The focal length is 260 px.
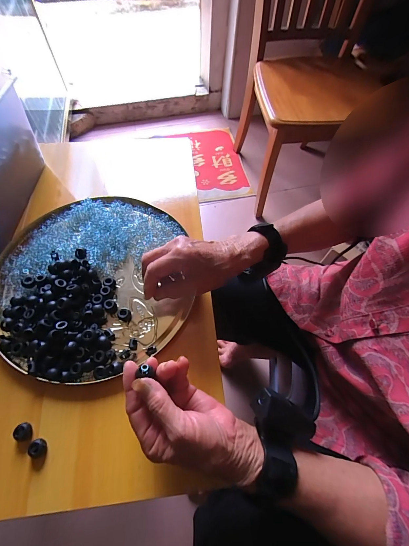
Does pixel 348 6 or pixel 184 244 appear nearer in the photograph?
pixel 184 244

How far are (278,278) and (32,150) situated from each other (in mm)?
495

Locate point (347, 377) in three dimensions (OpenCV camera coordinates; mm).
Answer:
(189, 137, 343)

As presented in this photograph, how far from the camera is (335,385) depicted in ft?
1.277

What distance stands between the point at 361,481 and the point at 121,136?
1552 mm

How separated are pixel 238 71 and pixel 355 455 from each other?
5.065 ft

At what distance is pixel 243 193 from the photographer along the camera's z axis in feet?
3.828

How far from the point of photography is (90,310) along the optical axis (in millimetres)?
354

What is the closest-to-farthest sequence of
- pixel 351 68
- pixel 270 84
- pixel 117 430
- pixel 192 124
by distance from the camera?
pixel 117 430, pixel 270 84, pixel 351 68, pixel 192 124

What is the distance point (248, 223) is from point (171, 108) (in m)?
0.801

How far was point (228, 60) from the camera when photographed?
1.333 metres

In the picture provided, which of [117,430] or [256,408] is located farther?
[117,430]

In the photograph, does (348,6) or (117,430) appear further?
(348,6)

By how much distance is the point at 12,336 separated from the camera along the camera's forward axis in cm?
33.3

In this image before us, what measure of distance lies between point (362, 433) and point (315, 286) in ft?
0.726

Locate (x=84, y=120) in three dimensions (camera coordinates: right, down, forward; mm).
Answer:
(-616, -781, 1335)

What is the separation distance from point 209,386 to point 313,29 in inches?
45.73

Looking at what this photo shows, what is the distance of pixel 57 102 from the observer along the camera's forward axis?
123.4 cm

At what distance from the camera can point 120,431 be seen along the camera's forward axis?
31.0 cm

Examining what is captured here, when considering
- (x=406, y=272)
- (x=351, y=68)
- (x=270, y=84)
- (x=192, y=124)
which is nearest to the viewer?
(x=406, y=272)

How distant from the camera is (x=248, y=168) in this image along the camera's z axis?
1362 millimetres

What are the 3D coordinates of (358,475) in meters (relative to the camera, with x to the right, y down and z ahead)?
(0.164, 0.215, 0.277)

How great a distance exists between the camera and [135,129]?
1.365 meters
